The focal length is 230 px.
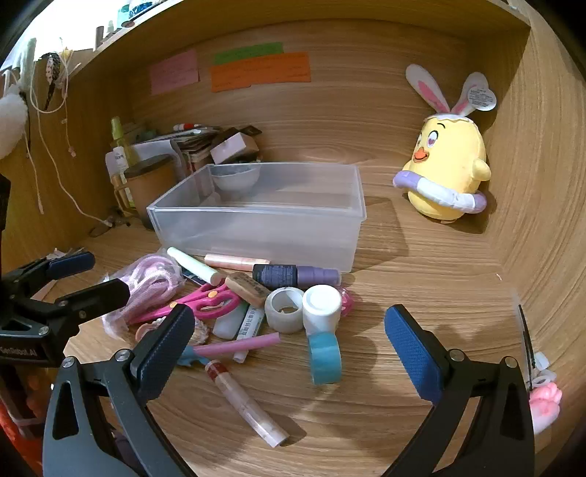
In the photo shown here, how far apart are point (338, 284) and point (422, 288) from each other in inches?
3.80

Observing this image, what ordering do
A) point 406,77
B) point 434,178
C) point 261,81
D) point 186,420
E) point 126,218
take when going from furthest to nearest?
1. point 126,218
2. point 261,81
3. point 406,77
4. point 434,178
5. point 186,420

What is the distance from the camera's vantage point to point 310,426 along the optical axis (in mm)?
120

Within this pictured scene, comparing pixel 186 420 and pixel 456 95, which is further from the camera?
pixel 456 95

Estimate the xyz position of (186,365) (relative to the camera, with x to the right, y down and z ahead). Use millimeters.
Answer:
(-89, 104, 160)

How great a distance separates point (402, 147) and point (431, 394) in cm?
43.5

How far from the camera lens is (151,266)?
235mm

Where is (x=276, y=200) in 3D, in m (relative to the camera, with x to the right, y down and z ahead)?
(-0.022, -0.075, 0.380)

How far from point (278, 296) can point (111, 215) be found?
479 mm

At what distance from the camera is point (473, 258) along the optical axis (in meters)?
0.238

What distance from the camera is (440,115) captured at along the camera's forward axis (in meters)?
0.250

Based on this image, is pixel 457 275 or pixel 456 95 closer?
pixel 457 275

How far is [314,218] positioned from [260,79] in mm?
339

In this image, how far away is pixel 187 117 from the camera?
42.3 centimetres

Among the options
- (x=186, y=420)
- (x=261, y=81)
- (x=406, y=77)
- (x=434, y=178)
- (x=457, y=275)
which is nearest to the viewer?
(x=186, y=420)

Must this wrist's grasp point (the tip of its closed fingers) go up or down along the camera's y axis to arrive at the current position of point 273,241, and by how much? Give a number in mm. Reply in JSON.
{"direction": "up", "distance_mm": 39}

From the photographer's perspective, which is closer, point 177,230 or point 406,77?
point 177,230

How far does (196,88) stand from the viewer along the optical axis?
1.241ft

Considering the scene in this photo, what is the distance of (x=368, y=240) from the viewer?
0.289 m

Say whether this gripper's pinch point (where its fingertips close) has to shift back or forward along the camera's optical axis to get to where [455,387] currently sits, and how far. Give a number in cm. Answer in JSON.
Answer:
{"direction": "back", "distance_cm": 8.3}

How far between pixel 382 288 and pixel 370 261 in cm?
4.4

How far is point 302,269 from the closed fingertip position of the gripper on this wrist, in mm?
93

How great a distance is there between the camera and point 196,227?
0.249 metres

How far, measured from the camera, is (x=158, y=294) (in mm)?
211

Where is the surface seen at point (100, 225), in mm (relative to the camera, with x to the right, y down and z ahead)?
(-435, -44, 385)

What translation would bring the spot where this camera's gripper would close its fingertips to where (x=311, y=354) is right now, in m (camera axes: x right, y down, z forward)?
(0.014, 0.036, 0.007)

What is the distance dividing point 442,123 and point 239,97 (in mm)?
377
